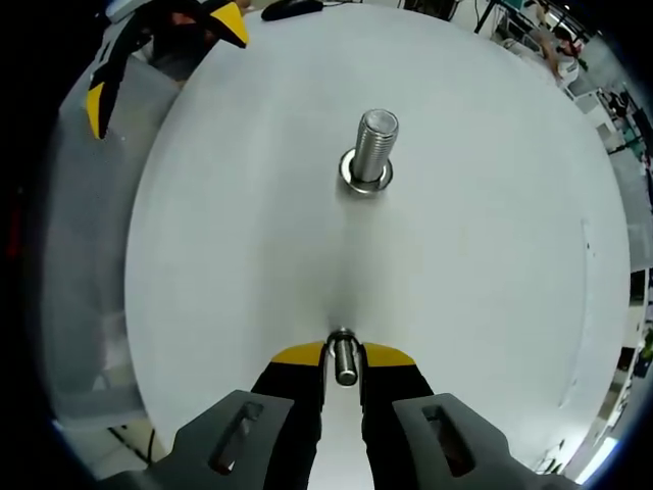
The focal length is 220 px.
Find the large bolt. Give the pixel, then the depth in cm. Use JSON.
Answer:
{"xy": [369, 154], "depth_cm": 10.4}

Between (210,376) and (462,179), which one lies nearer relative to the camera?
(210,376)

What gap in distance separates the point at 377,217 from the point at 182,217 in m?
0.16

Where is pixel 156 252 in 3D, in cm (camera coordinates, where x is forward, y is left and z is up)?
(14.5, 15.7, -0.3)

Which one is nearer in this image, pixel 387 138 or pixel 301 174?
pixel 387 138

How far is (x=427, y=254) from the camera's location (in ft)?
0.47

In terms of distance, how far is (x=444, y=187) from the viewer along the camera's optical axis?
15.1cm

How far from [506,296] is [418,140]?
0.15 m

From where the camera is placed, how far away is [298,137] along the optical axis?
0.513 feet

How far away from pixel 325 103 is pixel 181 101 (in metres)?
0.19

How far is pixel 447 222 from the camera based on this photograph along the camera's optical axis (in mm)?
147

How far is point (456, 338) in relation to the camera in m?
0.14

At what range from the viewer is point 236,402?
5.1cm

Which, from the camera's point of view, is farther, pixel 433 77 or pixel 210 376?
pixel 433 77

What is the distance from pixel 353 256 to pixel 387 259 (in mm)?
23

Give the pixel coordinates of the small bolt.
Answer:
(346, 359)

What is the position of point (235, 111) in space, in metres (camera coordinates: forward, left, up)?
(0.162, 0.095, 0.132)

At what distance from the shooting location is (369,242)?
14.5 cm

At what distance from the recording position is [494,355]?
13.2 centimetres
